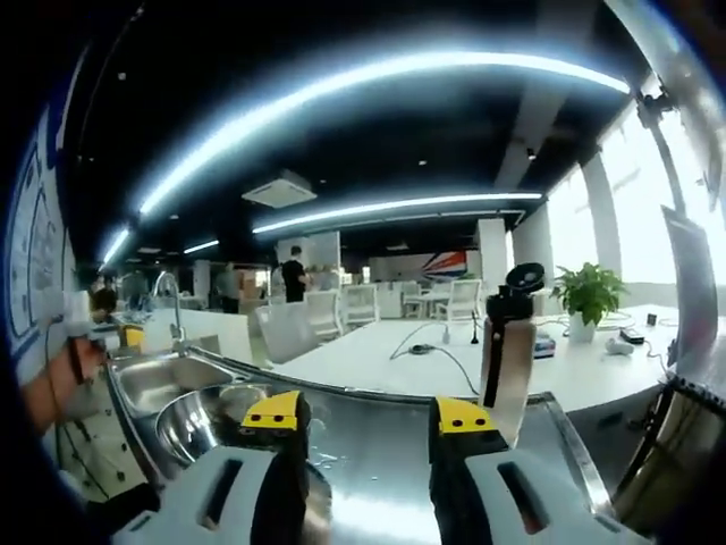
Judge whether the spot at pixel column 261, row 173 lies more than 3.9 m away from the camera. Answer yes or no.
no
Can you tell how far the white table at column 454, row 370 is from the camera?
0.66 m
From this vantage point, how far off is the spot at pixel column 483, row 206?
4.55 m
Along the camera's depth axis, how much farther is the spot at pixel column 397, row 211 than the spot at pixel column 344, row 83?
3.02 m
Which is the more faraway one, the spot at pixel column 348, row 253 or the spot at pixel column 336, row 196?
the spot at pixel column 348, row 253
